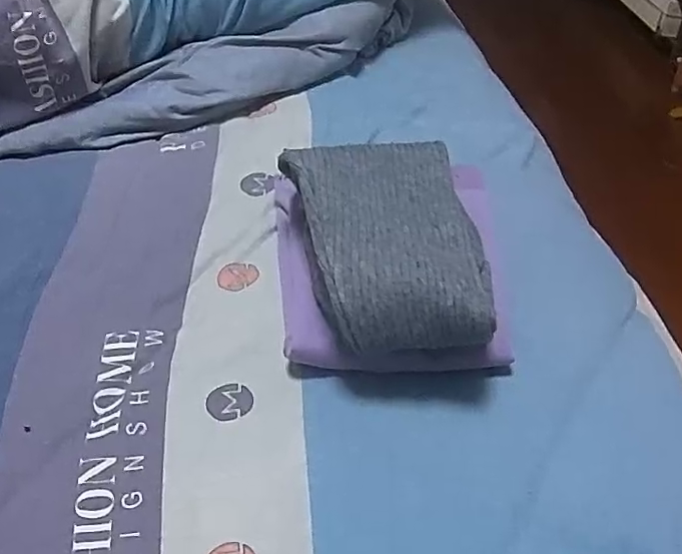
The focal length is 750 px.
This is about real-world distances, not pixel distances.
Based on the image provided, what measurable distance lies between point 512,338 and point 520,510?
17.3 cm

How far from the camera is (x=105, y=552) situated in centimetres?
50.7

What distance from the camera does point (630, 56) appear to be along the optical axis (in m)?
2.198

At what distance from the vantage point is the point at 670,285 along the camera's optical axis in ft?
4.936

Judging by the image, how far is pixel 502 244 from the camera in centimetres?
76.0

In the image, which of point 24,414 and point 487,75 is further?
point 487,75

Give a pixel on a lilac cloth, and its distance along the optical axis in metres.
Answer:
(309, 321), 0.631 metres

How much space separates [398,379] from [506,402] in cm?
9.4

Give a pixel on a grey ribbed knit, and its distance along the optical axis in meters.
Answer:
(390, 250), 0.583 meters

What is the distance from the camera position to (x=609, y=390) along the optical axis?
25.01 inches

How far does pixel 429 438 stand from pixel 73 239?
0.422 m

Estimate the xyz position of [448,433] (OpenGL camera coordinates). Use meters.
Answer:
(0.088, -0.123, -0.593)

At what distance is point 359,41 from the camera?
3.196 ft

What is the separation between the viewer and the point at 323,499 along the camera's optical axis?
54.6cm

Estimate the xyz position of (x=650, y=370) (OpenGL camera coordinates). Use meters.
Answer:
(0.291, -0.074, -0.657)

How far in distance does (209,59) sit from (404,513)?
606 millimetres

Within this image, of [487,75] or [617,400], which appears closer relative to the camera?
[617,400]

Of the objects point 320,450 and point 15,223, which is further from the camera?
point 15,223

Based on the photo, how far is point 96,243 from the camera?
0.747m
